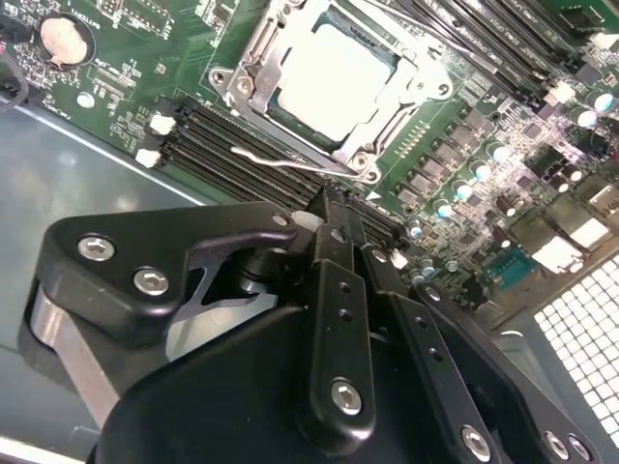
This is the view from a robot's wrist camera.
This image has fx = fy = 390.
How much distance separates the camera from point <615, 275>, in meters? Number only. 0.188
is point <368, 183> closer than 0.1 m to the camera No.
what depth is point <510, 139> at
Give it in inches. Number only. 7.8
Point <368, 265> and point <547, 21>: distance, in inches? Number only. 5.6
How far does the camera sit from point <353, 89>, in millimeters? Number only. 179
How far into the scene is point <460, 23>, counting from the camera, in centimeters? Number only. 16.9
